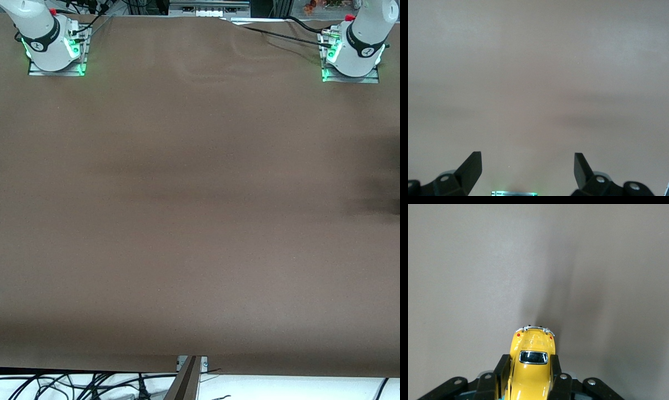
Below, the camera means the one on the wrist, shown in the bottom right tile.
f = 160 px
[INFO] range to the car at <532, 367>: 13.9 cm
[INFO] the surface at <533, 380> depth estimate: 13.7 cm
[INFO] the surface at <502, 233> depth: 26.7 cm
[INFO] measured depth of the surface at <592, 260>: 27.9 cm
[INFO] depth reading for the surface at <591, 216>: 27.1 cm
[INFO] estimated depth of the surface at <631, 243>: 27.9 cm
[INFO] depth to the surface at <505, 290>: 27.8 cm
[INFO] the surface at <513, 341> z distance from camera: 15.7 cm
